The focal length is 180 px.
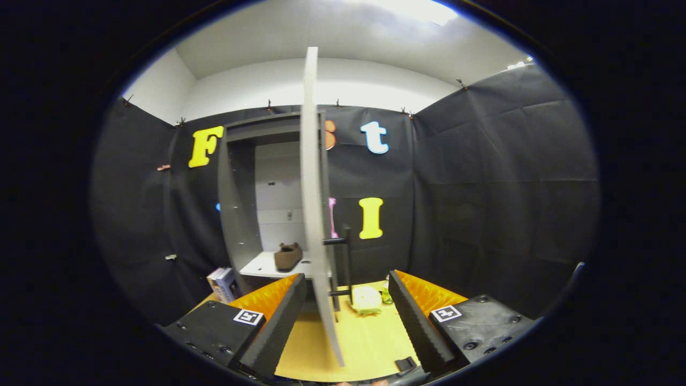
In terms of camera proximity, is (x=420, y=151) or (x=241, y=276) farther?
(x=420, y=151)

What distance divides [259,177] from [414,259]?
1215mm

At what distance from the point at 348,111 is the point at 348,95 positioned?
19.2 cm

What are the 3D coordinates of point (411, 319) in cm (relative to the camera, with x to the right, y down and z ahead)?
(3.9, 8.3, 7.8)

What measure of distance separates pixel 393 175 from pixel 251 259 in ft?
3.406

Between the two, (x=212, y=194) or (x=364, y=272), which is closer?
(x=212, y=194)

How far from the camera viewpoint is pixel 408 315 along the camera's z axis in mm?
84

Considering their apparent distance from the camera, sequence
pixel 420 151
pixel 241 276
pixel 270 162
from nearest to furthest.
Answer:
1. pixel 241 276
2. pixel 270 162
3. pixel 420 151

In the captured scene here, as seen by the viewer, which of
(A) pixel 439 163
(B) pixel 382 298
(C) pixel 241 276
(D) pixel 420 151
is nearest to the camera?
(C) pixel 241 276

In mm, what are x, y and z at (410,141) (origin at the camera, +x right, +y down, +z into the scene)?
(482, -514, 1228)

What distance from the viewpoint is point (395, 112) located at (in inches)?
47.59

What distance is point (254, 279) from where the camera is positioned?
631 millimetres

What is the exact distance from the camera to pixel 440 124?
92.2 cm

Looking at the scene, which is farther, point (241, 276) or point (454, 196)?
point (454, 196)

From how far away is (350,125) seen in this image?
1114 millimetres

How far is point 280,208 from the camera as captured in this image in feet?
2.631

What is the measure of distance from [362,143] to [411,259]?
104.9 centimetres

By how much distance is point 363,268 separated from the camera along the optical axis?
1147 millimetres

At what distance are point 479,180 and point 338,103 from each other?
108.1 centimetres

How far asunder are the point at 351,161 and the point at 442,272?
1024mm

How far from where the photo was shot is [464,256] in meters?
0.767

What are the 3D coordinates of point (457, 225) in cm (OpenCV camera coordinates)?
(62.5, 16.6, 85.4)

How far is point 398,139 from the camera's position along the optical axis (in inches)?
47.26
